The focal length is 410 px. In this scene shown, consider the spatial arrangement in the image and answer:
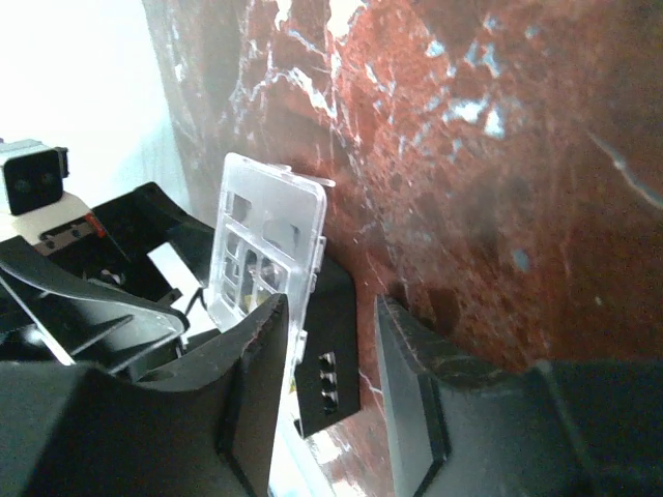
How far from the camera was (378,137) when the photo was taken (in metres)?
0.127

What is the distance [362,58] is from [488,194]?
0.061 meters

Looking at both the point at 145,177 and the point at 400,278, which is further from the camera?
the point at 145,177

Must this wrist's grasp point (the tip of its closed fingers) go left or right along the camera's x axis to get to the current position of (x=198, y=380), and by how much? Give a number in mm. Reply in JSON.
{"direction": "left", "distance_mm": 18}

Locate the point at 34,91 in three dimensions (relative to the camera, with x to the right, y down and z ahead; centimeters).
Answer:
(-43.5, -23.3, 58.4)

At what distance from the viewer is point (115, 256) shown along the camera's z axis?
0.974 ft

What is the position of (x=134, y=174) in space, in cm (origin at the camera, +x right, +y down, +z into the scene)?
(-34.1, -13.2, 68.8)

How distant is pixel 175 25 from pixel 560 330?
434 mm

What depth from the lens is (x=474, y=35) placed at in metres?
0.085

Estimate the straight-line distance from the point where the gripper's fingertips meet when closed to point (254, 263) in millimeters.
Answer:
42

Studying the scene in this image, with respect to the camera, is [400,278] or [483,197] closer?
[483,197]

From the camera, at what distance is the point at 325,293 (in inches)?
6.60

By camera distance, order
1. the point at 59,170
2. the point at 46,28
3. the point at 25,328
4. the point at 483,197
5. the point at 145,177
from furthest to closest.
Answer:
the point at 145,177 > the point at 46,28 > the point at 25,328 > the point at 59,170 > the point at 483,197

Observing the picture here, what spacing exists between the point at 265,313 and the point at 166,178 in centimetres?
67.1

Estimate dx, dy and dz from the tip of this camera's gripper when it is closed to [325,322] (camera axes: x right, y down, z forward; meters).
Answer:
(0.002, 0.012, 0.024)

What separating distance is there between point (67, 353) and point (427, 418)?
246mm

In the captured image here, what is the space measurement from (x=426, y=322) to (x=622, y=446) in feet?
0.337

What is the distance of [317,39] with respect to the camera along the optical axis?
14.6 cm

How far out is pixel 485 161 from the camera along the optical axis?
0.299ft

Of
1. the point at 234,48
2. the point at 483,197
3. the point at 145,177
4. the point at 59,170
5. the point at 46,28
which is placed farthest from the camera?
the point at 145,177

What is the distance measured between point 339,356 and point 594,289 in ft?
0.411

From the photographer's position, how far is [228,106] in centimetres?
28.6

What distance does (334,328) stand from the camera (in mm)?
176

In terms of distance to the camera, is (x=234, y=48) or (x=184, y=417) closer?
(x=184, y=417)

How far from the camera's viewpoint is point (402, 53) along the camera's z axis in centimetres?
10.7

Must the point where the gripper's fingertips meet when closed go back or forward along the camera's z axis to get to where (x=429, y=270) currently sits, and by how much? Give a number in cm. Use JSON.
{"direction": "back", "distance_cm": 2.7}

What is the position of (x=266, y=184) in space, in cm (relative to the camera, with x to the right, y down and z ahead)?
(-2.7, -2.7, 16.2)
